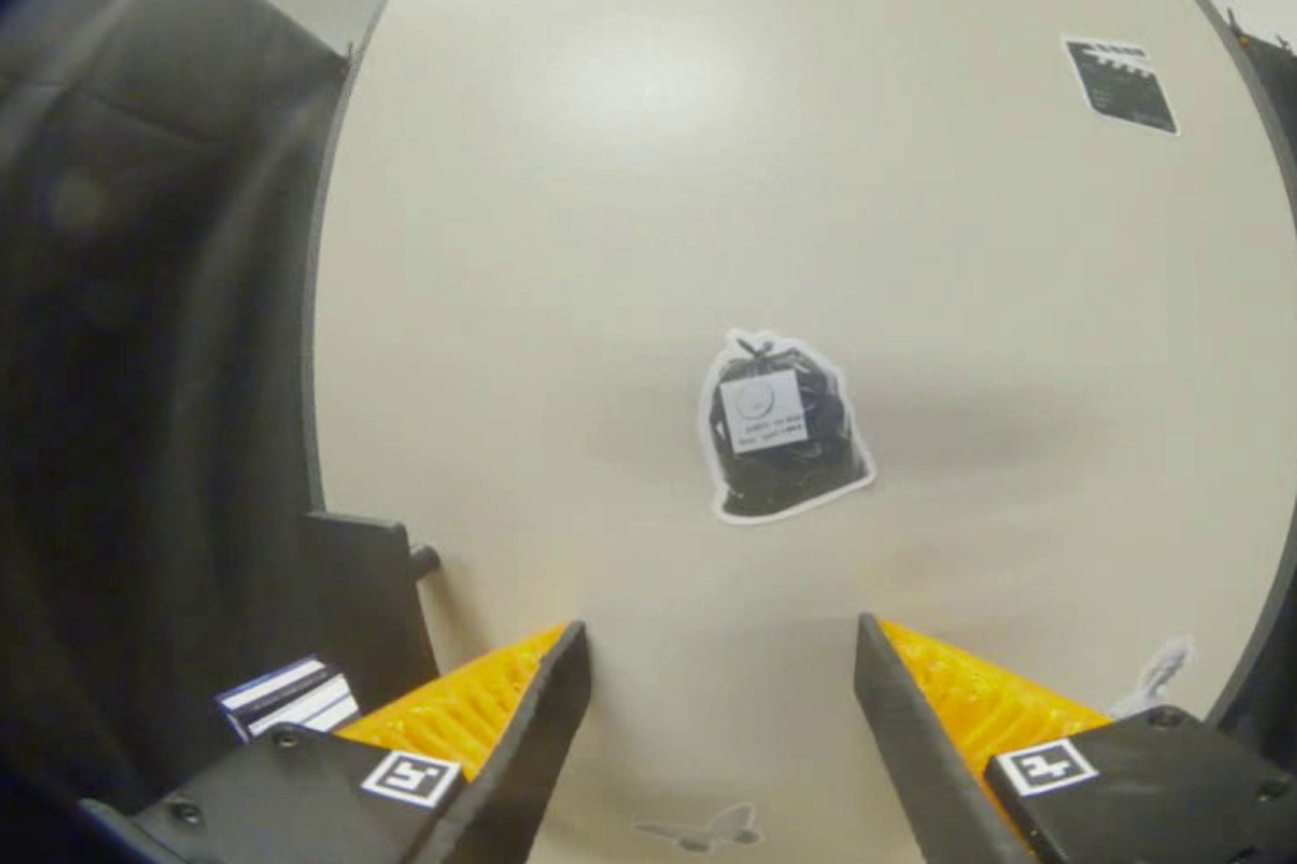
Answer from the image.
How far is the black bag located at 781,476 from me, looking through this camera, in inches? 6.0in or so.
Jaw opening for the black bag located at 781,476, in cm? 3.7cm
